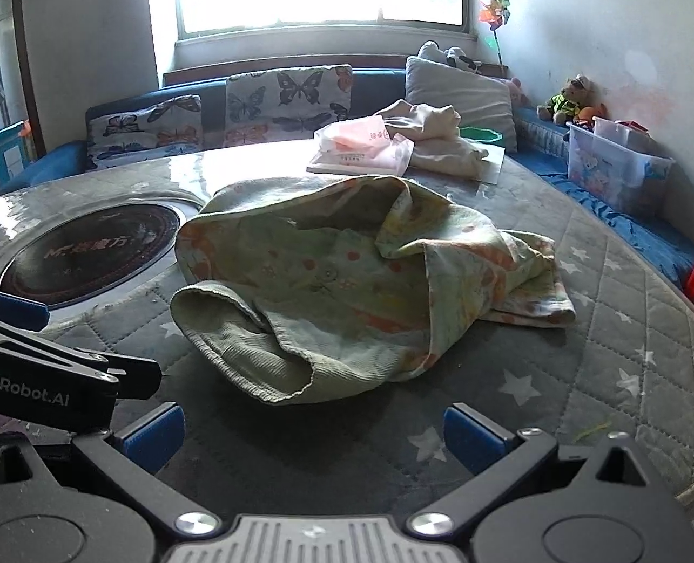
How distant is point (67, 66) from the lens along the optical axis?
159.2 centimetres

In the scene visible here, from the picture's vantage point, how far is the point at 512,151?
1.820 metres

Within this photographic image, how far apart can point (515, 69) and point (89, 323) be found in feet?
8.682

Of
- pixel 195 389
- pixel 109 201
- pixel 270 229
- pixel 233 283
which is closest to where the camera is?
pixel 195 389

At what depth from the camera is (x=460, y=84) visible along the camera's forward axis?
1.881 m

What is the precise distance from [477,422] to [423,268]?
0.174 meters

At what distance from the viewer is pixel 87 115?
66.86 inches

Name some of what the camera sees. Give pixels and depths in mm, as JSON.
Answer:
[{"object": "crumpled floral baby garment", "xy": [347, 281], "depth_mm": 281}]

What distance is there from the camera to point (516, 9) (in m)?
1.925

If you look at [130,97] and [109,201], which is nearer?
[109,201]

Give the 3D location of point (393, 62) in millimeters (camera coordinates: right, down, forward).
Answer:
(320, -1397, 2272)

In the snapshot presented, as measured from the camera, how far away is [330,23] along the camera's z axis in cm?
235.7

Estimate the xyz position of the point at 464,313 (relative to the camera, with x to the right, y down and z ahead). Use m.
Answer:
(0.071, 0.018, 0.234)

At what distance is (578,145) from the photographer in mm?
1413

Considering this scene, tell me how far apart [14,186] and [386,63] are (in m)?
2.164

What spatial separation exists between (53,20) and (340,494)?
2566 mm

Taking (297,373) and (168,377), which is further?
(168,377)

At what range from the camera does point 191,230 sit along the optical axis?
0.903 feet
